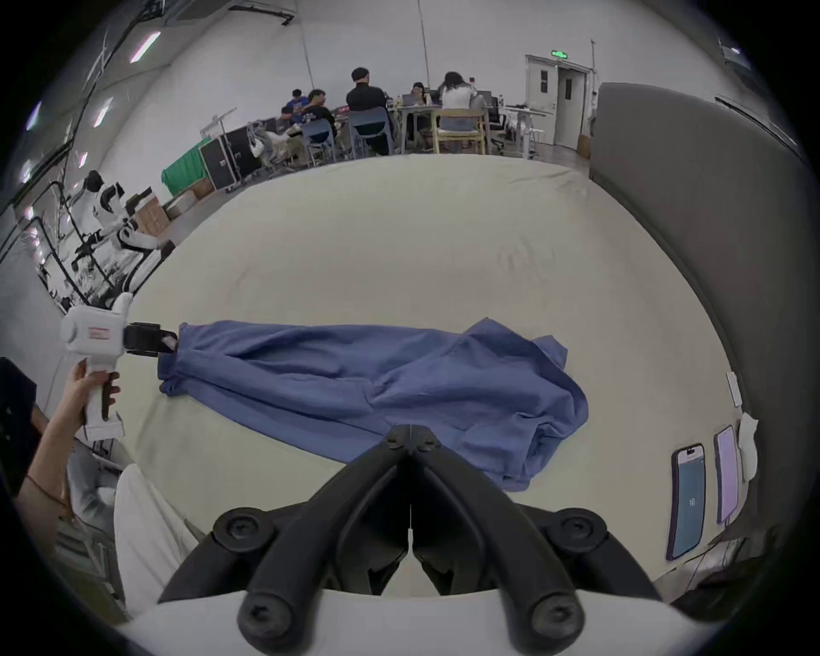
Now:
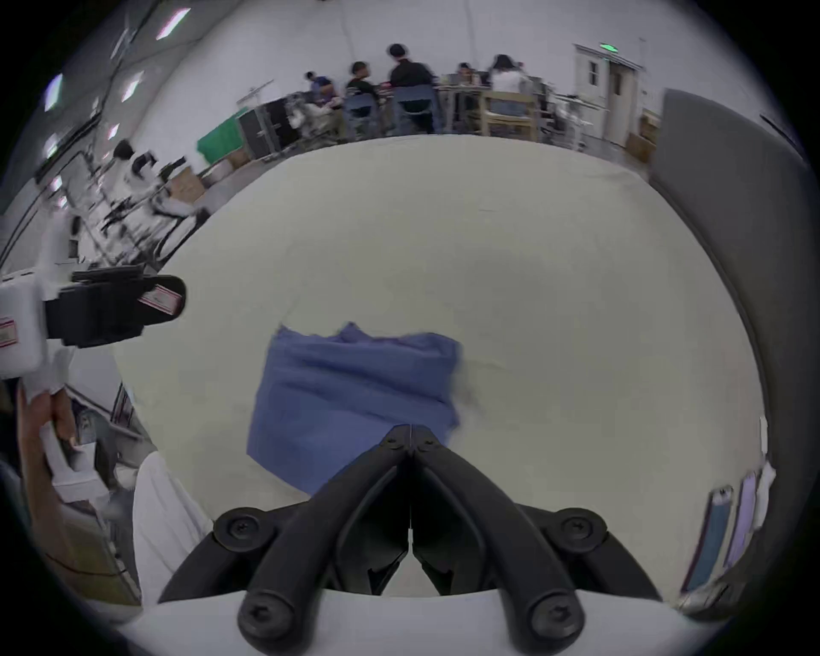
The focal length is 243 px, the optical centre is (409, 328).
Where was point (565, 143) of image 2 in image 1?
[516, 152]
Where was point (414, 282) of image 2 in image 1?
[348, 292]
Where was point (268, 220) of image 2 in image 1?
[228, 249]
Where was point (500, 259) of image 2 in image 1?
[425, 264]
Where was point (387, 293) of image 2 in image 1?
[324, 303]
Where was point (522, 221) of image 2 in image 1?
[449, 228]
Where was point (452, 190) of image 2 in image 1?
[389, 208]
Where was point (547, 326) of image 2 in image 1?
[464, 315]
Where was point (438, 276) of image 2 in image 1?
[369, 284]
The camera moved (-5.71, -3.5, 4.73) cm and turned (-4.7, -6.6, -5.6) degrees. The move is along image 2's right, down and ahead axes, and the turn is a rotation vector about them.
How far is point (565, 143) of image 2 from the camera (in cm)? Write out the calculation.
Same point in image 1: (516, 152)
Lens distortion: too large to triangulate
Depth by eye: about 246.1 cm
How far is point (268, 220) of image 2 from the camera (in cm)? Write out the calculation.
Same point in image 1: (228, 249)
Lens distortion: too large to triangulate
Depth by eye: about 60.4 cm
